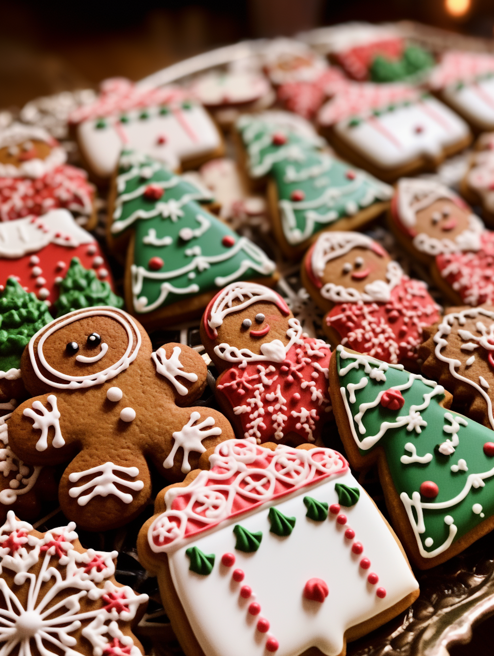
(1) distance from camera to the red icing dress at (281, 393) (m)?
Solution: Maybe 0.33 metres.
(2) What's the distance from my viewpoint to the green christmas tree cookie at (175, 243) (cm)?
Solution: Somewhere near 38 centimetres.
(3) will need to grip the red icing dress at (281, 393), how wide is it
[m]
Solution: Roughly 0.04 metres.
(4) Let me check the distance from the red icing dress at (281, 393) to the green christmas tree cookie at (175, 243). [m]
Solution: 0.09 metres
